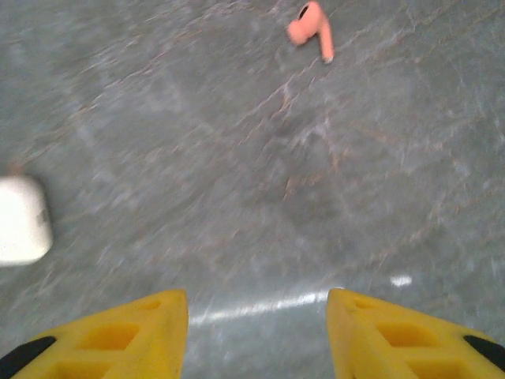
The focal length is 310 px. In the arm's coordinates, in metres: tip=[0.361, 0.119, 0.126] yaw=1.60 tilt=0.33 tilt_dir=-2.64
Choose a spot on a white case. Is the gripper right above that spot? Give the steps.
White case: at (22, 219)
Where the gripper would land: (281, 214)
Offset right in the picture ≈ -0.169 m
Offset up in the picture ≈ -0.004 m
Picture right, in the arm's axes = (cos(yaw), sin(yaw)) = (cos(1.60), sin(1.60)) = (-0.029, 1.000)
Picture up, in the arm's axes = (-sin(yaw), cos(yaw)) = (-1.000, -0.029)
Move = offset right × picture right + offset up × picture up = -0.169 × (-0.029, 1.000) + (-0.004) × (-1.000, -0.029) = (0.009, -0.169) m
New position = tip + move = (0.361, 0.119) + (0.009, -0.169) = (0.370, -0.050) m
Length of the move = √(0.009² + (-0.169)²) = 0.169 m
Lined up (within 0.02 m)? 0.169 ≥ 0.02, so no
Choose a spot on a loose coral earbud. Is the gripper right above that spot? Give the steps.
Loose coral earbud: at (312, 28)
Where the gripper would land: (281, 214)
Offset right in the picture ≈ 0.016 m
Offset up in the picture ≈ 0.109 m
Picture right, in the arm's axes = (cos(yaw), sin(yaw)) = (cos(1.60), sin(1.60)) = (-0.029, 1.000)
Picture up, in the arm's axes = (-sin(yaw), cos(yaw)) = (-1.000, -0.029)
Move = offset right × picture right + offset up × picture up = 0.016 × (-0.029, 1.000) + 0.109 × (-1.000, -0.029) = (-0.109, 0.013) m
New position = tip + move = (0.361, 0.119) + (-0.109, 0.013) = (0.252, 0.132) m
Length of the move = √((-0.109)² + 0.013²) = 0.110 m
Lined up (within 0.02 m)? 0.110 ≥ 0.02, so no
